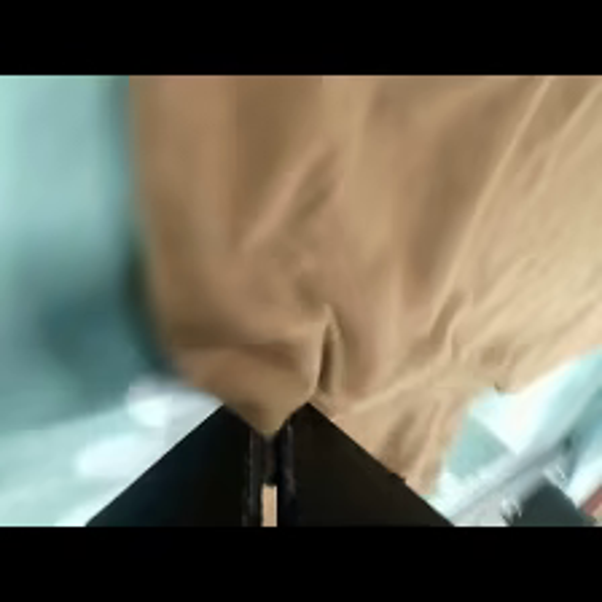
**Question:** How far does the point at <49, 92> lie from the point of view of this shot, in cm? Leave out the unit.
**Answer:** 9.3

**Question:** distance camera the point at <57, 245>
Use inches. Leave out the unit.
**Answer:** 4.3

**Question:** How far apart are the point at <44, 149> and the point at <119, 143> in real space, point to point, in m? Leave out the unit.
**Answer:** 0.012

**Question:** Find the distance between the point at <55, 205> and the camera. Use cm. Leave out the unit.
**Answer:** 10.4

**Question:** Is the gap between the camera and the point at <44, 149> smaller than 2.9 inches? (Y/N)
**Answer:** N.

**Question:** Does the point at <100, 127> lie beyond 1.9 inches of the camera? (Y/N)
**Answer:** Y.

